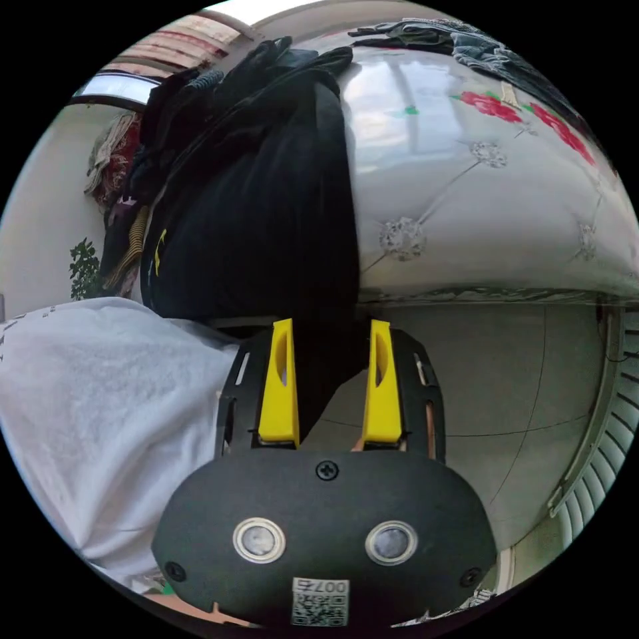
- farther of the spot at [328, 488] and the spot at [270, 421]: the spot at [270, 421]
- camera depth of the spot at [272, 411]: 7 cm
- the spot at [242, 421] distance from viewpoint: 6 cm
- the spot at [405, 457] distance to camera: 4 cm
